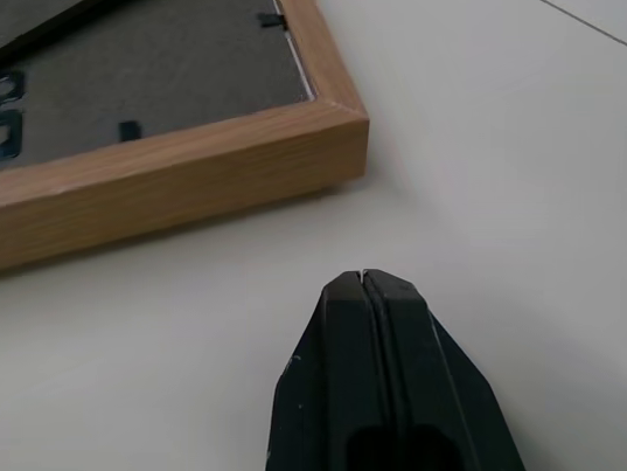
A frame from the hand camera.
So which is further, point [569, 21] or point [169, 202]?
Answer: point [569, 21]
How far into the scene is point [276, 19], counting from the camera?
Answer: about 13.4 cm
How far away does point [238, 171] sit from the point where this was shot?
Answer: about 10.7 cm
